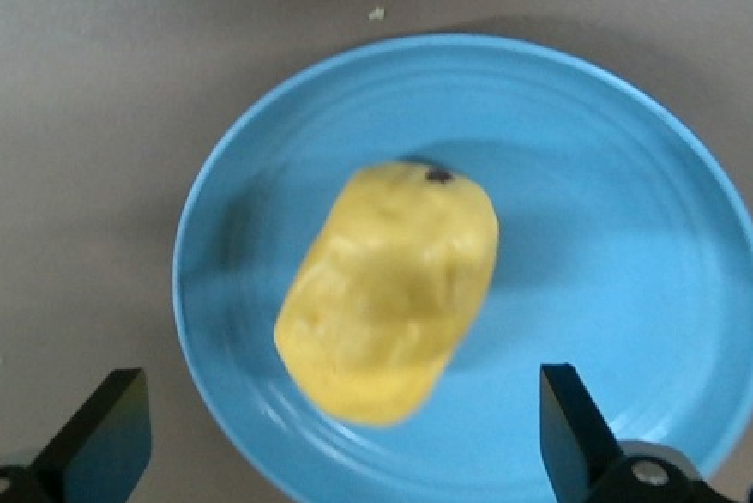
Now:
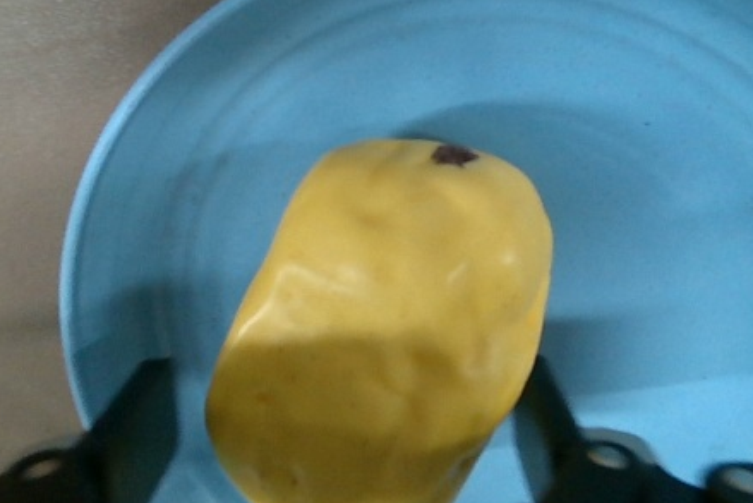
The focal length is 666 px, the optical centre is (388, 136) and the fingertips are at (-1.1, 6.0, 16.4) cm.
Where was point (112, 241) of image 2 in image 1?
[211, 214]
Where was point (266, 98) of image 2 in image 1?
[317, 130]
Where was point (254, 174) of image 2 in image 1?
[305, 175]
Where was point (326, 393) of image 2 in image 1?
[357, 316]
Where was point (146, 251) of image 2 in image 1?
[230, 223]
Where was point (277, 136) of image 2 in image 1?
[322, 152]
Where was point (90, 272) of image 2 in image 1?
[193, 234]
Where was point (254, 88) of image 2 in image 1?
[309, 123]
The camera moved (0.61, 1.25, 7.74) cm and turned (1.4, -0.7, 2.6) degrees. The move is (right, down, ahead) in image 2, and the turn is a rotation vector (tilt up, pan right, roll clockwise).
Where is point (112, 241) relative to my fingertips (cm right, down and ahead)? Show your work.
Same point in image 1: (211, 214)
Lens distortion: small
Corrected for the turn = (211, 214) rotated by (-1.4, 0.7, -2.6) degrees = (223, 238)
Disparity in x = 223 - 112 = 111 px
Pixels from centre = 223 - 388 = -165 px
Depth = (focal length · move right - pixels from centre · move ahead) / disparity = (666 · 0.61 - (-165) · 7.74) / 111 = (406.26 - (-1277.1)) / 111 = 1683.36 / 111 = 15.2 cm
Right of the camera = (x - centre x) · depth / focal length = (112 - 388) · 15.2 / 666 = -6.3 cm
Down from the camera = (y - centre y) · depth / focal length = (241 - 136) · 15.2 / 666 = 2.4 cm
Offset = (right, down, depth) - fingertips = (-6.3, 2.4, 15.2) - (-1.1, 6.0, 16.4) = (-5.2, -3.6, -1.2) cm
Is that point where the fingertips would close? no
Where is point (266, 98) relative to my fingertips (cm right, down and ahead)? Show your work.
Same point in image 1: (317, 130)
Lens distortion: small
Corrected for the turn = (317, 130) rotated by (-1.4, 0.7, -2.6) degrees = (325, 149)
Disparity in x = 325 - 266 = 59 px
Pixels from centre = 325 - 388 = -63 px
Depth = (focal length · move right - pixels from centre · move ahead) / disparity = (666 · 0.61 - (-63) · 7.74) / 59 = (406.26 - (-487.62)) / 59 = 893.88 / 59 = 15.2 cm
Right of the camera = (x - centre x) · depth / focal length = (266 - 388) · 15.2 / 666 = -2.8 cm
Down from the camera = (y - centre y) · depth / focal length = (98 - 136) · 15.2 / 666 = -0.9 cm
Offset = (right, down, depth) - fingertips = (-2.8, -0.9, 15.2) - (-1.1, 6.0, 16.4) = (-1.7, -6.9, -1.2) cm
Is that point where the fingertips would close? no
